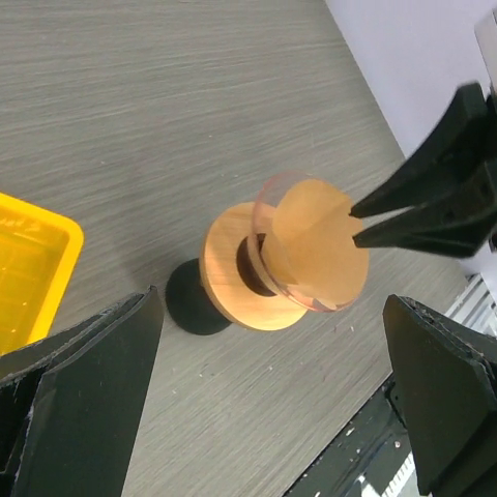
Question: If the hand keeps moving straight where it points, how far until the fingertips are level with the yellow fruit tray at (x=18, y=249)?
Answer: 16.6 centimeters

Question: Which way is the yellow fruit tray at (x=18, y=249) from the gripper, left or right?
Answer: Left

